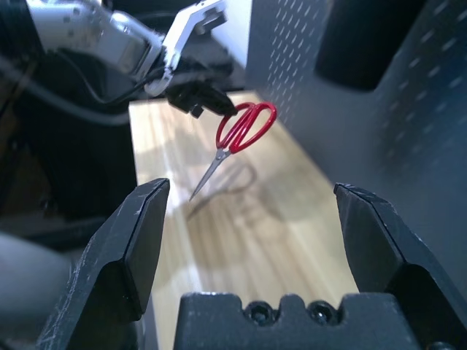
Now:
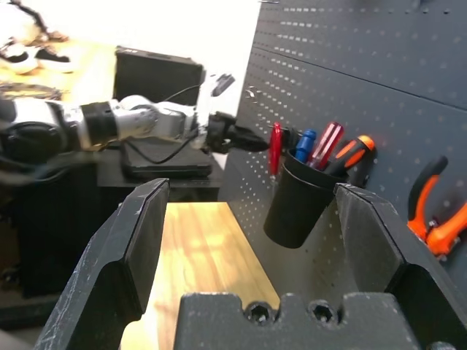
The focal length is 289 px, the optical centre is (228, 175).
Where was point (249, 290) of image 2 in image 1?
[294, 179]
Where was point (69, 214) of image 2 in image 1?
[84, 131]
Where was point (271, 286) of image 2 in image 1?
[321, 174]
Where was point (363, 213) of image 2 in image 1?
on the gripper
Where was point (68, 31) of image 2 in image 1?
out of view
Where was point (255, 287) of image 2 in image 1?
[300, 176]
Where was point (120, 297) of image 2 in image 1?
on the gripper
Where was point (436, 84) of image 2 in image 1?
out of view
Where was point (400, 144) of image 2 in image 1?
out of view
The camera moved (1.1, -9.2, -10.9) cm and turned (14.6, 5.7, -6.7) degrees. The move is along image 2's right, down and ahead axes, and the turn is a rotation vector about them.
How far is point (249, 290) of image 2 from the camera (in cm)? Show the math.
Same point in image 1: (294, 179)
Lens distortion: small
With the camera's turn undone = (294, 179) rotated by (-14.6, -5.7, 6.7) degrees = (261, 260)
Parallax in y = 260 − 290 = -30 px
Pixels from centre = 260 − 175 = 85 px
Depth = (focal length × move down − pixels from centre × move ahead) ÷ parallax = (289 × (-9.2) − 85 × (-10.9)) ÷ (-30) = (-2658.8 − (-926.5)) ÷ (-30) = -1732.3 ÷ (-30) = 57.7 cm
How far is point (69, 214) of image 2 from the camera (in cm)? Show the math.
Same point in image 1: (84, 131)
Lens distortion: small
With the camera's turn undone = (84, 131) rotated by (-14.6, -5.7, 6.7) degrees = (51, 186)
Parallax in y = 186 − 214 = -28 px
Pixels from centre = 186 − 175 = 11 px
Depth = (focal length × move down − pixels from centre × move ahead) ÷ parallax = (289 × (-9.2) − 11 × (-10.9)) ÷ (-28) = (-2658.8 − (-119.9)) ÷ (-28) = -2538.9 ÷ (-28) = 90.7 cm
